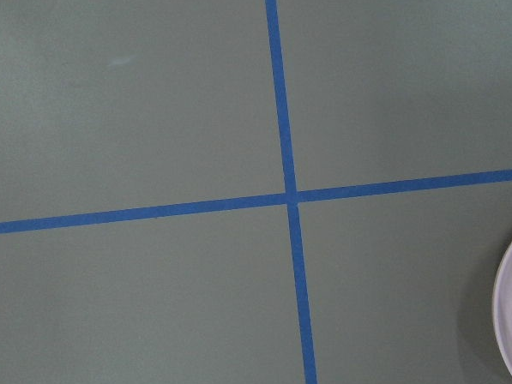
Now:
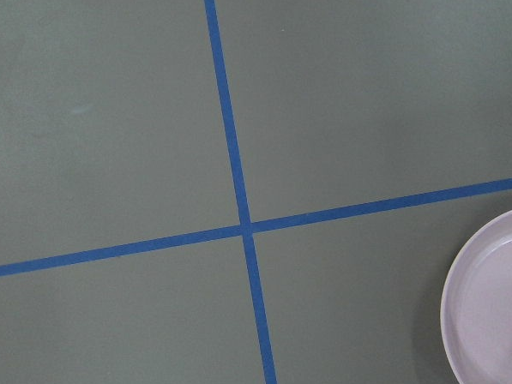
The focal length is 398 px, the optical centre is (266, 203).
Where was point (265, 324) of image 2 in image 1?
[305, 298]
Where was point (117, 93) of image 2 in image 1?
[163, 46]
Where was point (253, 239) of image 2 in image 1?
[298, 209]
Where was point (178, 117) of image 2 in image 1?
[226, 75]
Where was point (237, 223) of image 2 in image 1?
[283, 191]
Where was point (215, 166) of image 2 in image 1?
[262, 130]
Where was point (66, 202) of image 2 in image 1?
[102, 157]
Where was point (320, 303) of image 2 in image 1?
[364, 279]
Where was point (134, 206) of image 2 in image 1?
[174, 166]
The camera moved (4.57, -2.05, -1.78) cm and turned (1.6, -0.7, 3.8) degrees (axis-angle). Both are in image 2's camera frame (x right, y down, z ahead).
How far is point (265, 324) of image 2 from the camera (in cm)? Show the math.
In image 1: (305, 298)
Lens distortion: small
Corrected for the turn = (305, 298) rotated by (-1.6, 0.7, -3.8) degrees = (317, 307)
Disparity in x = 317 - 265 = 52 px
Pixels from centre = 317 - 266 = 51 px
Depth = (focal length * move right - pixels from centre * move ahead) / disparity = (398 * 4.57 - 51 * (-1.78)) / 52 = (1818.86 - (-90.78)) / 52 = 1909.64 / 52 = 36.7 cm
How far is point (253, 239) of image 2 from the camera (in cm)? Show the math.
In image 1: (298, 209)
Lens distortion: small
Corrected for the turn = (298, 209) rotated by (-1.6, 0.7, -3.8) degrees = (304, 218)
Disparity in x = 304 - 253 = 51 px
Pixels from centre = 304 - 266 = 38 px
Depth = (focal length * move right - pixels from centre * move ahead) / disparity = (398 * 4.57 - 38 * (-1.78)) / 51 = (1818.86 - (-67.64)) / 51 = 1886.5 / 51 = 37.0 cm
